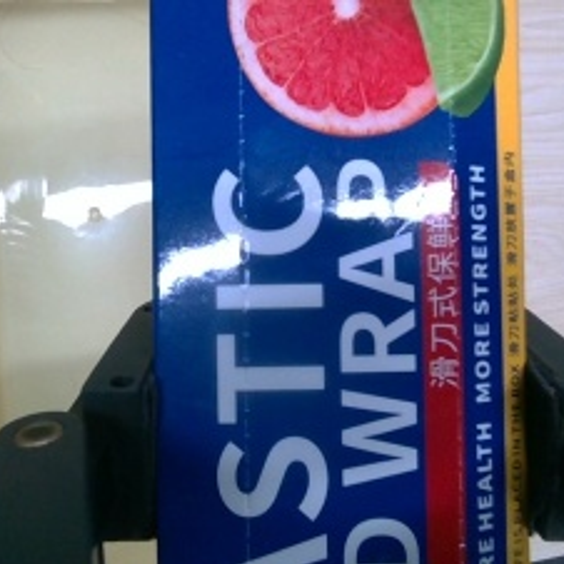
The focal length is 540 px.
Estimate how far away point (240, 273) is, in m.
0.078
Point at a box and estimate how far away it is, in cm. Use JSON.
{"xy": [340, 343], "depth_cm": 7.8}
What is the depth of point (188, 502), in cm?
7.7
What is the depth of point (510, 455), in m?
0.079
